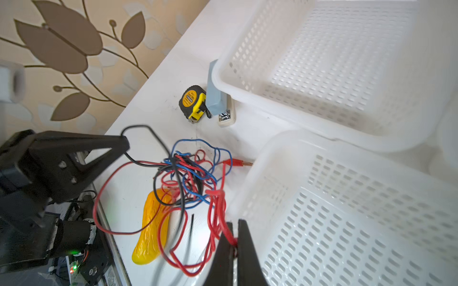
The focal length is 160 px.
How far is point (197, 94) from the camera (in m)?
0.362
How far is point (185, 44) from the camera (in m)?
0.524
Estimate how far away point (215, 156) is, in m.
0.330
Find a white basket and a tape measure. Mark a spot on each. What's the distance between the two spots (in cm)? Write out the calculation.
White basket: pixel (350, 68), depth ≈ 28.2 cm
Tape measure: pixel (193, 107), depth ≈ 35.8 cm
Offset across the image ≈ 29.9 cm
Depth offset = 35.8 − 28.2 = 7.6 cm
Total distance = √(offset across the image² + depth offset²) = √(29.9² + 7.6²) = 30.9 cm
